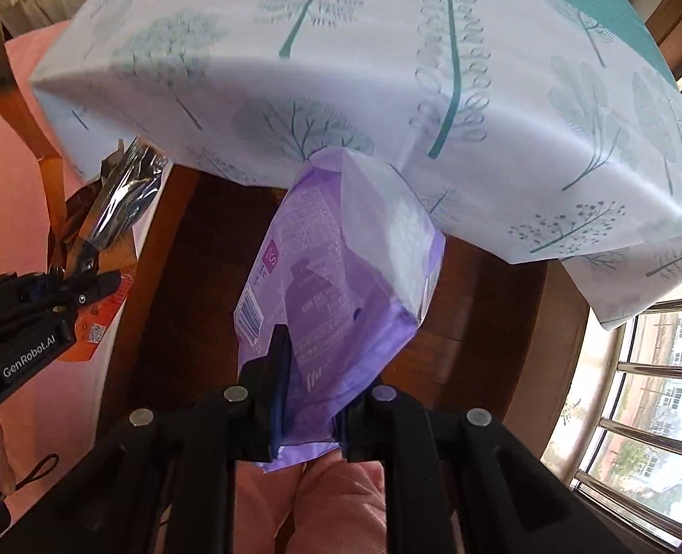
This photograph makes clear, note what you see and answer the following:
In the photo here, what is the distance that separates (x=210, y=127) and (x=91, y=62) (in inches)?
4.57

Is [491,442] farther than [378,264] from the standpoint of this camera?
No

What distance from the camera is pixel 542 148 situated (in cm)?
13.4

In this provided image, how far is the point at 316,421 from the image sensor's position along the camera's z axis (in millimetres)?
89

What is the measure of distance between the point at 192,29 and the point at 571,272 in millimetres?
442

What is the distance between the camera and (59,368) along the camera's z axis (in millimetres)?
330

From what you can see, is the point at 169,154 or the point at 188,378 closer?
the point at 169,154

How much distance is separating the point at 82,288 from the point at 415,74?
0.643 ft

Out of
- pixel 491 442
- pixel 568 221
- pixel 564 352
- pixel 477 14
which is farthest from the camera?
pixel 564 352

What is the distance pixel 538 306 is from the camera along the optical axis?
2.269ft

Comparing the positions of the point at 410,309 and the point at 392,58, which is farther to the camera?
the point at 392,58

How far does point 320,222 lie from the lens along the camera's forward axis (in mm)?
112

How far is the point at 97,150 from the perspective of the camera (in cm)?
24.3

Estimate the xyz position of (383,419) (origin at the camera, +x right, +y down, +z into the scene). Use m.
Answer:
(0.012, 0.038, 0.078)

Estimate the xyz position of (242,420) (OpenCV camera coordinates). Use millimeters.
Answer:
(-25, 39, 75)

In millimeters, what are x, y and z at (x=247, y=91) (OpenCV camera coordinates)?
(-51, -103, 147)

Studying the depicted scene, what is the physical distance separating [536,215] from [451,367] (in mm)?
644

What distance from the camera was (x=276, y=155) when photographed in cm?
22.2

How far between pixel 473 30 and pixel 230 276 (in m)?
0.734

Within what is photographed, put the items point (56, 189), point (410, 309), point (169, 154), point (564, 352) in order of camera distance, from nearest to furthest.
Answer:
point (410, 309), point (56, 189), point (169, 154), point (564, 352)

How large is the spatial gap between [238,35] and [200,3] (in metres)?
0.062

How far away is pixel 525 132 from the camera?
0.131m

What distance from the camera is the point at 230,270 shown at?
75.8 centimetres
